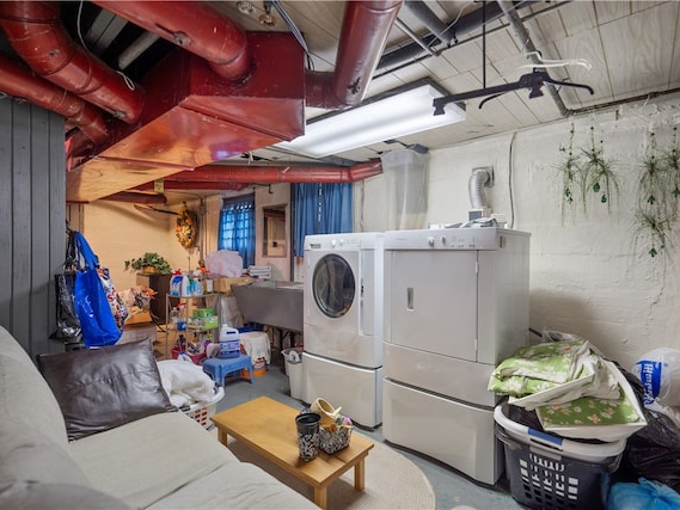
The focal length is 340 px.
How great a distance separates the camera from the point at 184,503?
1274 millimetres

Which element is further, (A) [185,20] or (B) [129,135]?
(B) [129,135]

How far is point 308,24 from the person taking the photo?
1.58 m

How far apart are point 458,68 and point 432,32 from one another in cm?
41

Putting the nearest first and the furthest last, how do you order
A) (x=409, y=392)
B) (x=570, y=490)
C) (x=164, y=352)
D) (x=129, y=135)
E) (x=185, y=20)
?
1. (x=185, y=20)
2. (x=570, y=490)
3. (x=129, y=135)
4. (x=409, y=392)
5. (x=164, y=352)

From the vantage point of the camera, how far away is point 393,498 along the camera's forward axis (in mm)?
1948

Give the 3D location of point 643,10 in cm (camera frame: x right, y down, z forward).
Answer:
(130, -105, 142)

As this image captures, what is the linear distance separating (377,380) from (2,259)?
2483 millimetres

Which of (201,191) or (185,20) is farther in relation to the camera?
(201,191)

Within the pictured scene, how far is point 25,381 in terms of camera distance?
1326 millimetres

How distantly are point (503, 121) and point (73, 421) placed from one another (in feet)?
10.9

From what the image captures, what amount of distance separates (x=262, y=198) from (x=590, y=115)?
3976 millimetres

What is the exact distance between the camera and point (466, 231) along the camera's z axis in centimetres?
212

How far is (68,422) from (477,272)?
231 cm

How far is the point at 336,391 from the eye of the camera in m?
2.90

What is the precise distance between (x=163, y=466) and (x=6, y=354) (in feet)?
2.67

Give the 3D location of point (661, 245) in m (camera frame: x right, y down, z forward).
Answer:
(2.18, -0.06, 2.24)

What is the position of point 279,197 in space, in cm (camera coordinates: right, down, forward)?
(-85, -81, 484)

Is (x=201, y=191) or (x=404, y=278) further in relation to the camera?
(x=201, y=191)

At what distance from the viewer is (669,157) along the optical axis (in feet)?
7.23

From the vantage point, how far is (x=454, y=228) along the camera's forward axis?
2219 mm

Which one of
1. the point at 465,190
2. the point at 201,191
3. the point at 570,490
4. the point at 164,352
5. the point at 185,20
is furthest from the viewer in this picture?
the point at 201,191

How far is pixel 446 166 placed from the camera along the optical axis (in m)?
3.28
